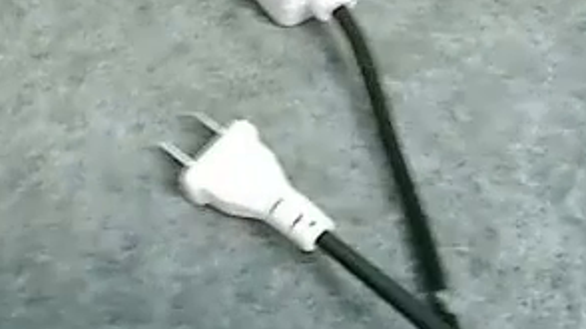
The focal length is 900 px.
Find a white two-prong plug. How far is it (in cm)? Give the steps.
Location: (236, 178)
Edges: (205, 146), (309, 251)
Span in the image = sqrt((309 - 205)^2 + (251 - 146)^2) = 148 px
Actual span ≈ 3.9 cm
Depth = focal length * actual span / span in the image = 900 * 3.9 / 148 = 23.7 cm
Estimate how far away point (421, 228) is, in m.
0.228
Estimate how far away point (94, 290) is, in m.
0.236
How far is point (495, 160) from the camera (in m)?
0.239
